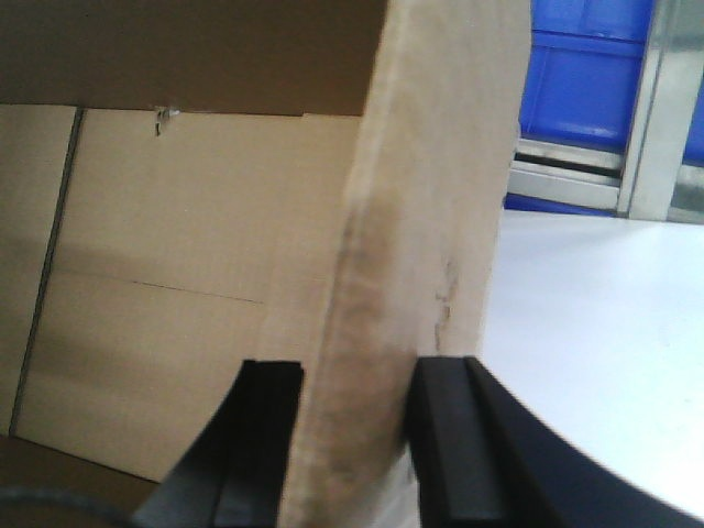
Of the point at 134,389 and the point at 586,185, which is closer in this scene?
the point at 134,389

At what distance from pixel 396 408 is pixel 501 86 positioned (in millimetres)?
116

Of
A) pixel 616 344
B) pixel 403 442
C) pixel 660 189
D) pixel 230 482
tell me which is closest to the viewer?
pixel 230 482

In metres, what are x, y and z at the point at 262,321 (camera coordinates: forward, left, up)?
(0.357, 0.058, -0.050)

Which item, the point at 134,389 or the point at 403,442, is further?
the point at 134,389

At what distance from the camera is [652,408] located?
0.533 metres

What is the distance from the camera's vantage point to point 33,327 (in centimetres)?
42.0

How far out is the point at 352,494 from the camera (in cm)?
8.6

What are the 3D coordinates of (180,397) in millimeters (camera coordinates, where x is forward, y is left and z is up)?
(366, 114, -102)

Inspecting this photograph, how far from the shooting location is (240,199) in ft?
1.233

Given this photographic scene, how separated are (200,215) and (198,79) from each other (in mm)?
97

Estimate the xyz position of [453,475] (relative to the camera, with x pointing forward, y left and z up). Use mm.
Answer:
(76, -14, -32)

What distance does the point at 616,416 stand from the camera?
532mm

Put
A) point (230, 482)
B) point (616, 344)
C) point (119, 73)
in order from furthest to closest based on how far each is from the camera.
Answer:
point (616, 344)
point (119, 73)
point (230, 482)

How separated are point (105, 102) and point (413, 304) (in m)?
0.377

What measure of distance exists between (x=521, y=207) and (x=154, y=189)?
0.595 m

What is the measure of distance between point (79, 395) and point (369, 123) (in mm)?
387

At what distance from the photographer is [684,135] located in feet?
2.302

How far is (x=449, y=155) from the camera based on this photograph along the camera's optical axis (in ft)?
0.396

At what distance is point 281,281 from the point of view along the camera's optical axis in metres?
0.356

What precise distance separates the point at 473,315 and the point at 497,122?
0.078 meters

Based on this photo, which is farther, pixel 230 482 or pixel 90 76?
pixel 90 76

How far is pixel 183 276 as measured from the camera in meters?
0.385
